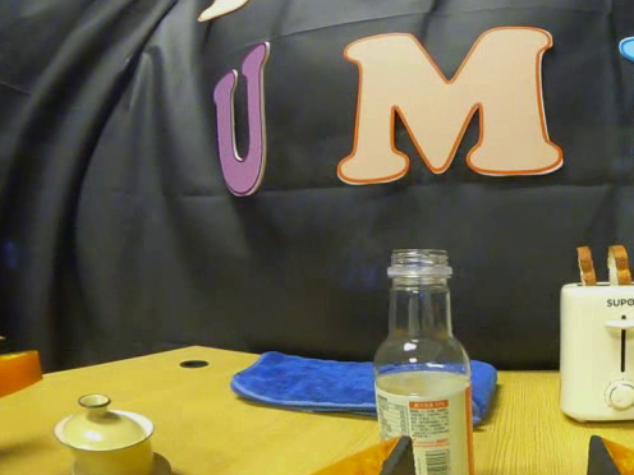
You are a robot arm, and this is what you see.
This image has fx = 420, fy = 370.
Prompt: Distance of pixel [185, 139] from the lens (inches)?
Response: roughly 37.9 in

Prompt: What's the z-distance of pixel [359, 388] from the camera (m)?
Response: roughly 0.463 m

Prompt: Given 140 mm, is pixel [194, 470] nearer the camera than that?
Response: no

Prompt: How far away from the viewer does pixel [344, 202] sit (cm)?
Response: roughly 71.4 cm

